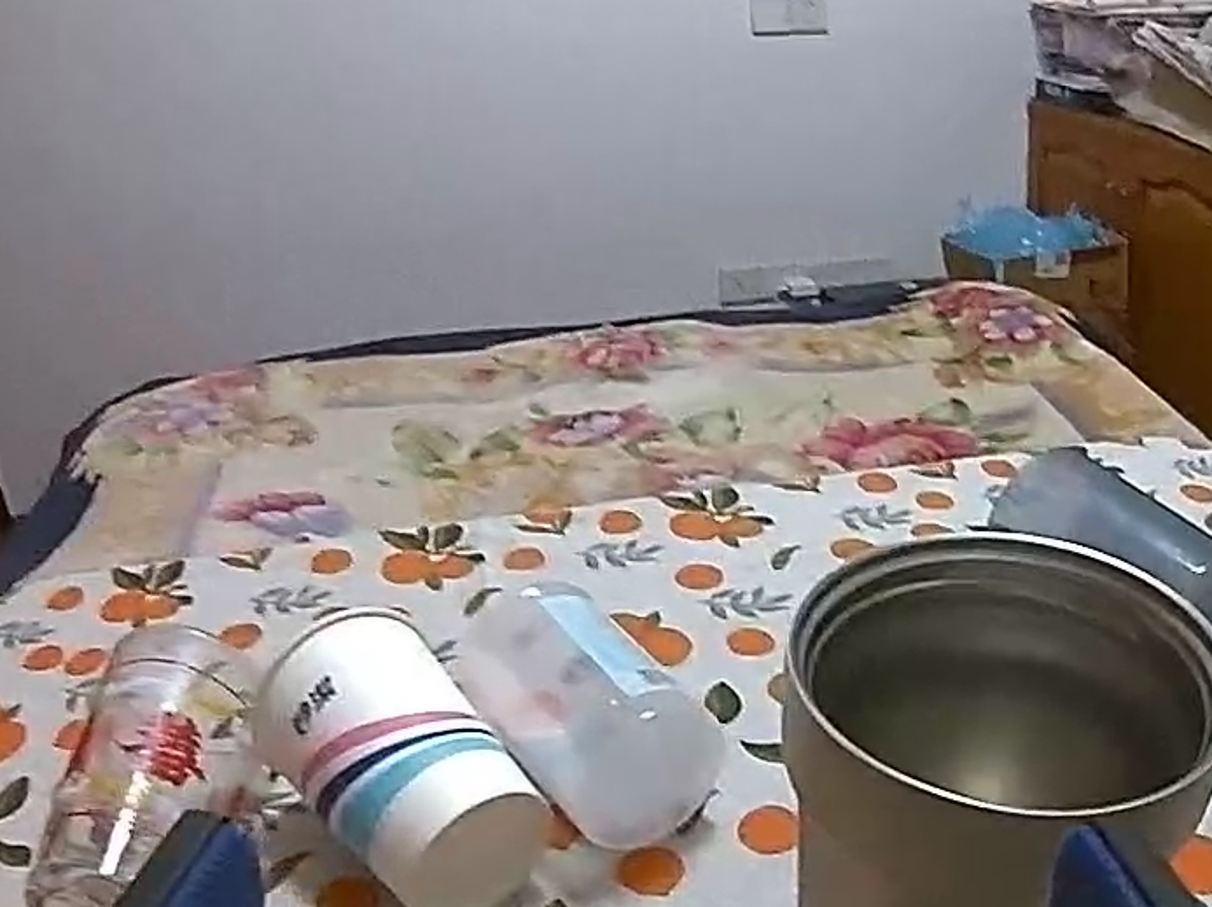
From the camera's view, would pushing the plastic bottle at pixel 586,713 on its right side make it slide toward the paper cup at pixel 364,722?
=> yes
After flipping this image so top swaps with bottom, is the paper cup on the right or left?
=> left
